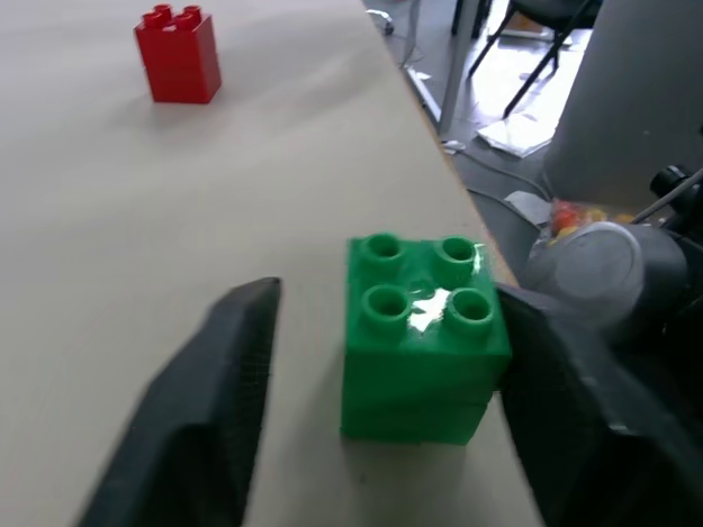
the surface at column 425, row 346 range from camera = 82 mm.
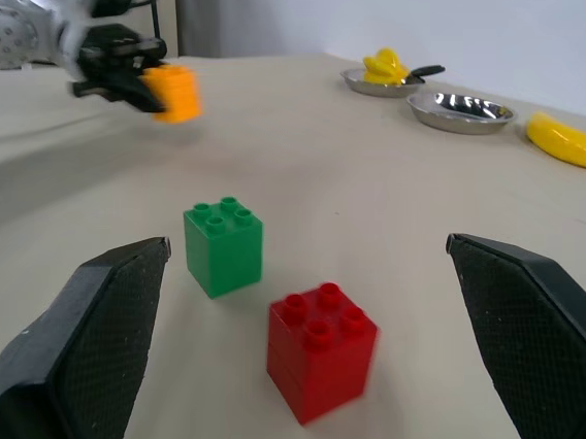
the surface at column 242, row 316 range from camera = 210 mm.
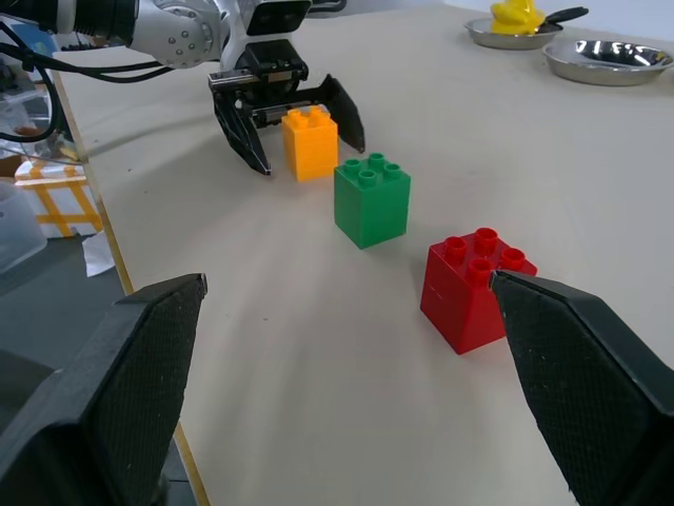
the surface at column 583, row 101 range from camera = 429 mm.
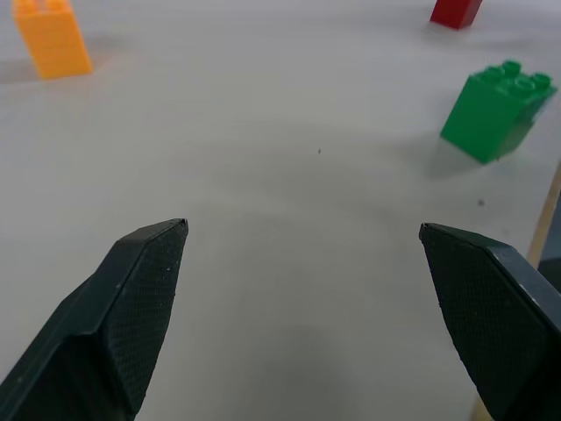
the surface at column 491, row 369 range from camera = 68 mm.
